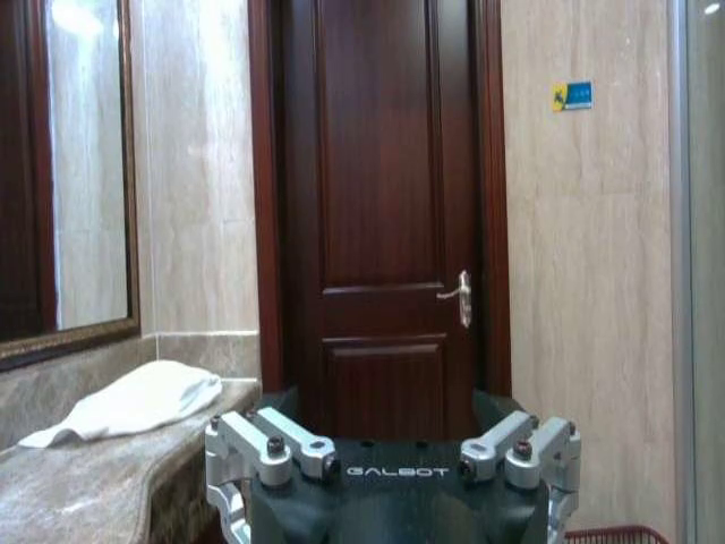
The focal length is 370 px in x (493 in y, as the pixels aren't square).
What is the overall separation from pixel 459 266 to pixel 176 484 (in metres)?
0.981

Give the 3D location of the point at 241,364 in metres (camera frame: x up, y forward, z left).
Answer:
(-0.231, 1.261, 0.433)

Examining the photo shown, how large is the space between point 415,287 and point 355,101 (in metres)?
0.554

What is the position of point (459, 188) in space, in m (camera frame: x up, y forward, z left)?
(0.228, 1.330, -0.324)

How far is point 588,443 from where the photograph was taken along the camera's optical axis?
119.1 centimetres

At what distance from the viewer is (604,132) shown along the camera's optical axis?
3.966ft

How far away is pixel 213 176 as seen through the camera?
129.5cm

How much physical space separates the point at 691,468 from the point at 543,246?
67.3 cm

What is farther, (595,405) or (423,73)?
(423,73)

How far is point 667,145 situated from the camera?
1199 millimetres

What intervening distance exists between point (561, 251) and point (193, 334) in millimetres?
1257

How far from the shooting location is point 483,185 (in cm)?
124.3

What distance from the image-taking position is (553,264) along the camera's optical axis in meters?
1.214

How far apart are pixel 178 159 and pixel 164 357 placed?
522 mm

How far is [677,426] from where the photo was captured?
1.169 metres

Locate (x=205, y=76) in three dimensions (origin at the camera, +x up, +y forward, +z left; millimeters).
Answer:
(520, 1302, 575)

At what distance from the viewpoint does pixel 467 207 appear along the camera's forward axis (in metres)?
1.327

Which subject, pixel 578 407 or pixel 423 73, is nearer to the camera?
pixel 578 407

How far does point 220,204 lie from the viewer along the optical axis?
1291mm

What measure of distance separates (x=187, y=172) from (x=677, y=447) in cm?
175.4
